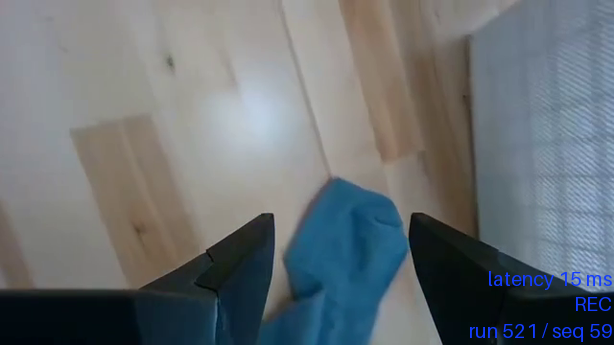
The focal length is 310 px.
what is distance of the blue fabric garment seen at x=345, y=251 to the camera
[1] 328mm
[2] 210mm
2
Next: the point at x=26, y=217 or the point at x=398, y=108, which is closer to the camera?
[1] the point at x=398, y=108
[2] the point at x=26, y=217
2
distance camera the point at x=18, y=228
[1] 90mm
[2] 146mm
2
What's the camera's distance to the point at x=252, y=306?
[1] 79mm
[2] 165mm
1
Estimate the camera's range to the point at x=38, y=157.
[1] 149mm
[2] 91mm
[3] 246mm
1
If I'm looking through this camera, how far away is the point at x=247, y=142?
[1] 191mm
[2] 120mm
1
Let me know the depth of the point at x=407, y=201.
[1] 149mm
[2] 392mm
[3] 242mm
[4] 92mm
3
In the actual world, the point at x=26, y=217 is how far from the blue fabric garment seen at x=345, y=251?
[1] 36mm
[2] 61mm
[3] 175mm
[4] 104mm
3
